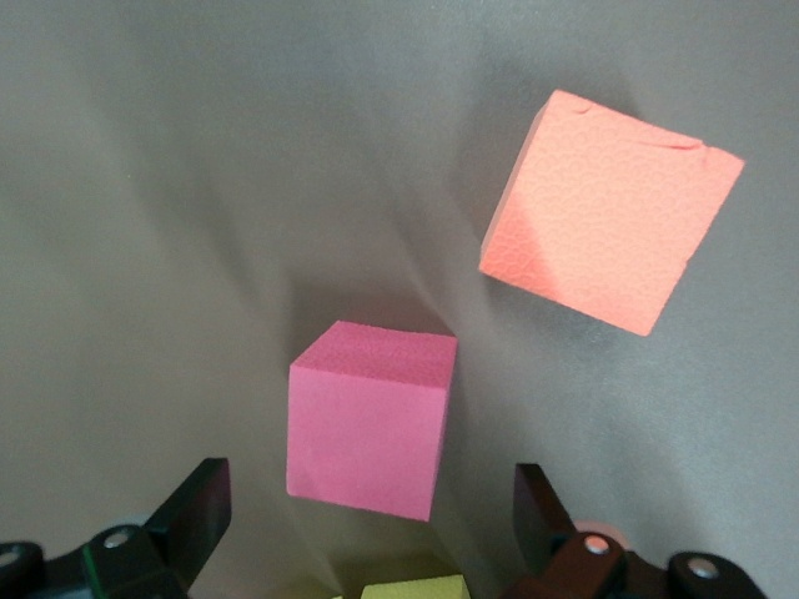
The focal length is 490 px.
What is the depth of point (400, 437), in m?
0.184
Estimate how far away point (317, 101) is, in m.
0.212
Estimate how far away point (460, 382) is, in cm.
23.7
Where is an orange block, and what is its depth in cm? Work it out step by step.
Pixel: (612, 200)
Endpoints: (570, 306), (646, 124)
Size in the image = √((646 − 570)² + (306 − 124)²) = 197 px
True size ≈ 5.8 cm
Depth = focal length × true size ÷ size in the image = 490 × 5.8 ÷ 197 = 14.4 cm
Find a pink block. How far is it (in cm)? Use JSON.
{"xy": [370, 386], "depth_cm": 18.1}
